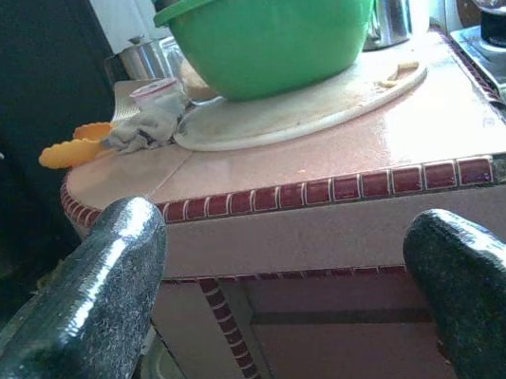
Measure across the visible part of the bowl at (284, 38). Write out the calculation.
True size ≈ 23.6 cm
Endpoints: (175, 38), (365, 38)
Size in the image = 365 - 175 = 190 px
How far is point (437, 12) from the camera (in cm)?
66.1
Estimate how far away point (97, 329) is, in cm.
6.2
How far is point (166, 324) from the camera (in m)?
0.44
